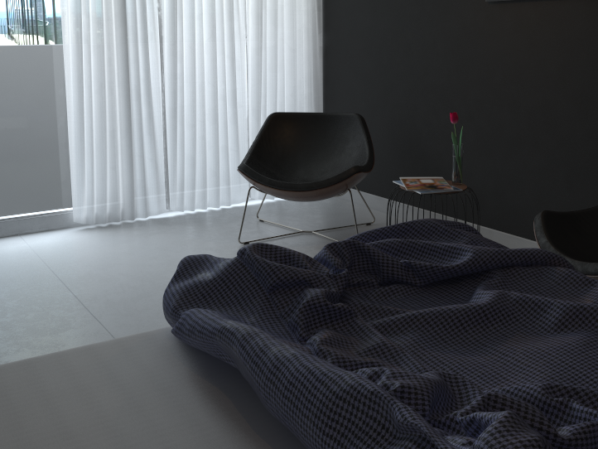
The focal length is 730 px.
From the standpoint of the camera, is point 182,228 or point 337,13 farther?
point 337,13

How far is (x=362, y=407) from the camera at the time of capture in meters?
1.10

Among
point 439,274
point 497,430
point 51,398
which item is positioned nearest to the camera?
point 497,430

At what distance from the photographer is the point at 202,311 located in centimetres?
161

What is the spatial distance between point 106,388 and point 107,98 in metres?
3.22

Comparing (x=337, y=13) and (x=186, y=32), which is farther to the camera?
(x=337, y=13)

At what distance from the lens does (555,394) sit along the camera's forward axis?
4.27 feet

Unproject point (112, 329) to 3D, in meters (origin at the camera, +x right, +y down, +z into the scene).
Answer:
(-0.75, 0.42, 3.02)

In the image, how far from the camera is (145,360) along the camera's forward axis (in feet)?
5.59

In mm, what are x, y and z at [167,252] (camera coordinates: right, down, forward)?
(-720, 149, 4059)

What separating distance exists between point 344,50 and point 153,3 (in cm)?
134

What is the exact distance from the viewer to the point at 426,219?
2051 mm

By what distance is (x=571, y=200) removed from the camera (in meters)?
3.58

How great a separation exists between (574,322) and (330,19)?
3.88m

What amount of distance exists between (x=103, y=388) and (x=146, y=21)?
3319 mm

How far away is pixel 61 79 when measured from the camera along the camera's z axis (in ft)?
14.5

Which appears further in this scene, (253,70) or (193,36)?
(253,70)

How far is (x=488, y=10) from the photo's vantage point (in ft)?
12.5

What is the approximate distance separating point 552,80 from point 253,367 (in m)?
2.76

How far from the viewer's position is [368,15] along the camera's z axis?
4.70m

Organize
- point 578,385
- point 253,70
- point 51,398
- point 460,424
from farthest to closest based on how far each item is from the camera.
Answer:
point 253,70, point 51,398, point 578,385, point 460,424

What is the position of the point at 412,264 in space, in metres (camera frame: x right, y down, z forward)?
(0.28, 0.10, 1.82)

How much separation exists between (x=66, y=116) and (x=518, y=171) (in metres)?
2.70
